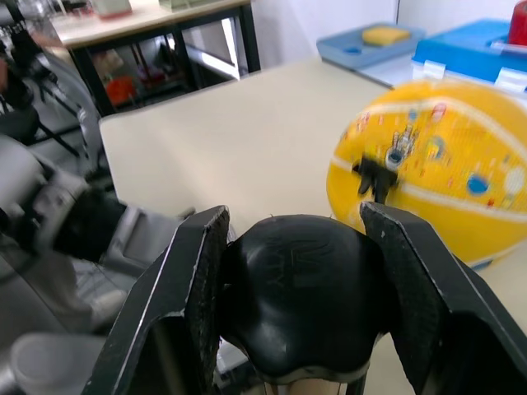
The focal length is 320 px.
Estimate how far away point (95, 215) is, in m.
0.26
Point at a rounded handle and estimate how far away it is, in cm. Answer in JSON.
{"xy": [296, 288], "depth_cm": 7.0}
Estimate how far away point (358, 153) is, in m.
0.29
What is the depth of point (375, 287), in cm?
7.4
